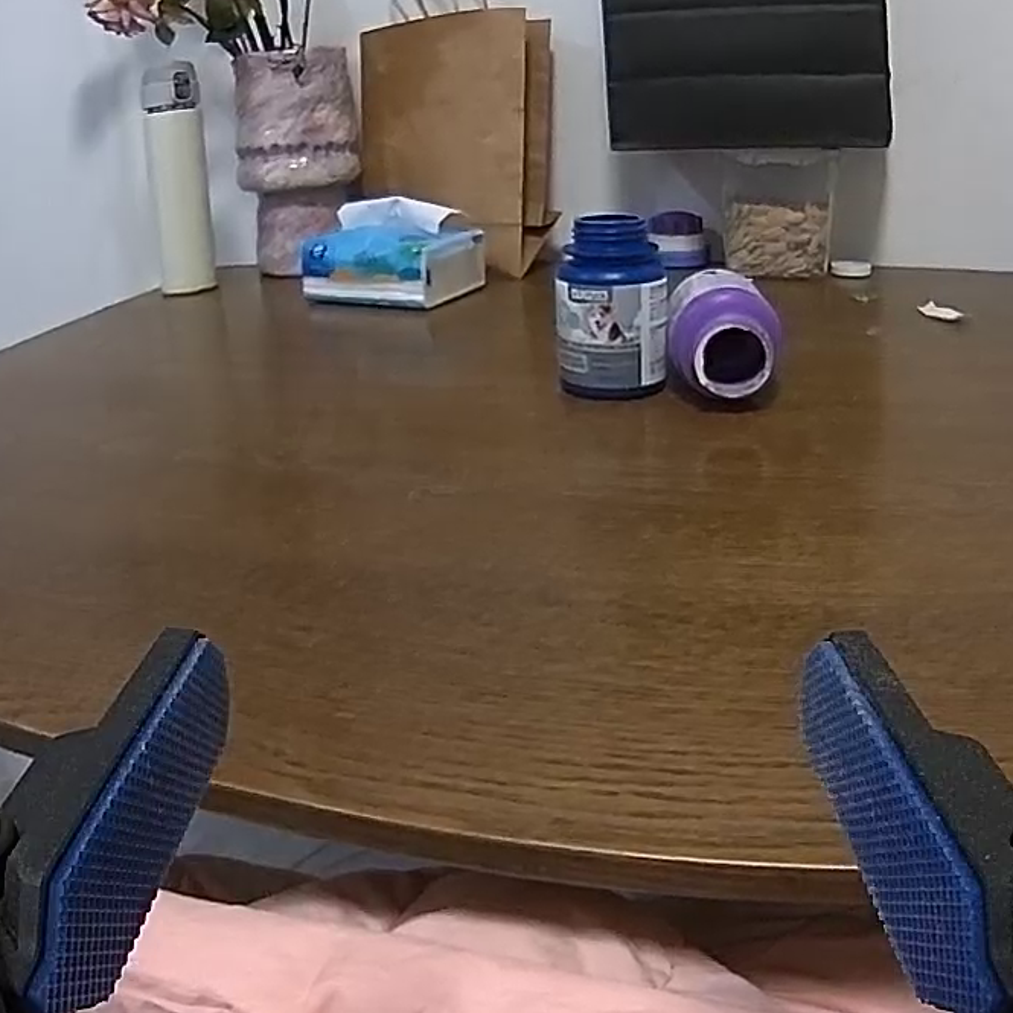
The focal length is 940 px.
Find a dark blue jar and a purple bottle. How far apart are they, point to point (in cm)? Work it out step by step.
Dark blue jar: at (610, 309), depth ≈ 50.3 cm
Purple bottle: at (724, 340), depth ≈ 49.4 cm
Offset across the image ≈ 6.3 cm
Depth offset = 50.3 - 49.4 = 0.9 cm
Distance = √(offset across the image² + depth offset²) = √(6.3² + 0.9²) = 6.4 cm
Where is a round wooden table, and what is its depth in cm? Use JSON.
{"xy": [469, 573], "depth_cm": 34.2}
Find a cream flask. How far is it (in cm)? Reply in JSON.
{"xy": [183, 185], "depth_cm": 87.4}
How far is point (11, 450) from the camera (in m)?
0.487
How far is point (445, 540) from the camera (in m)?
0.370
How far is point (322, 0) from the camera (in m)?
0.956
